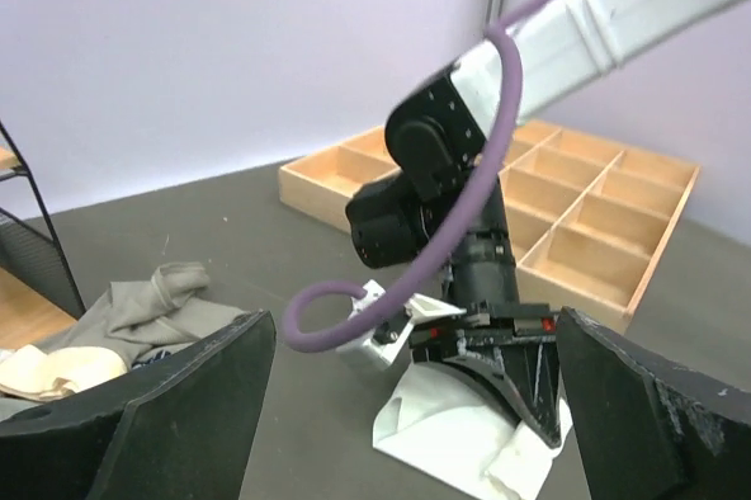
Operator check: the cloth located at (435, 425) left or right of TCP?
right
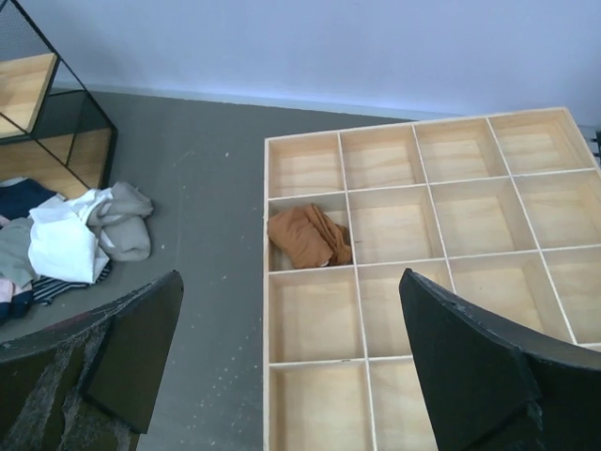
Operator check: the cloth located at (315, 243) left or right of TCP?
right
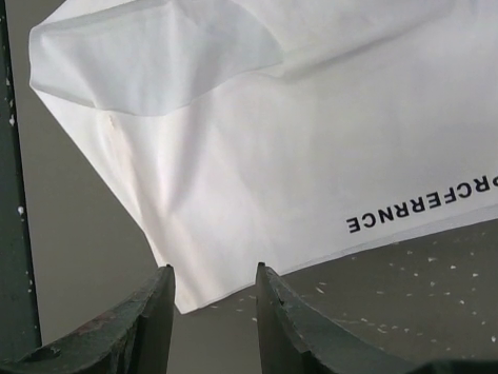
Operator check: the white cloth located at (286, 116) left or right of TCP?
right
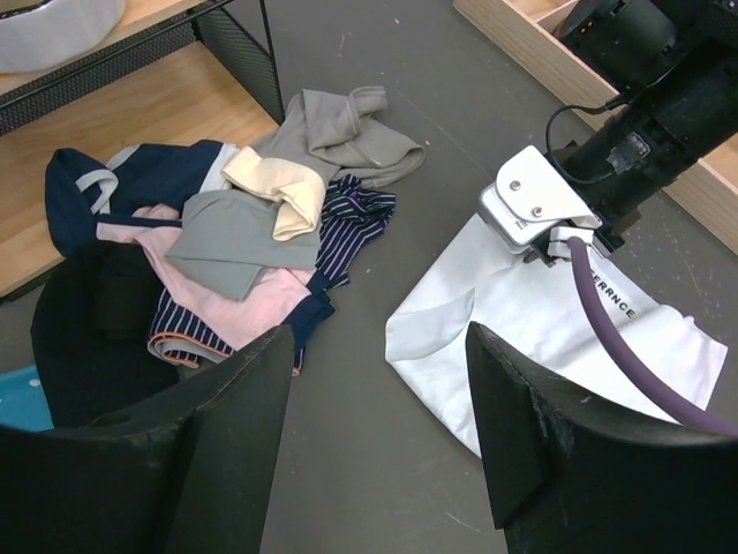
Operator check: the cloth located at (224, 248) left or right of TCP?
left
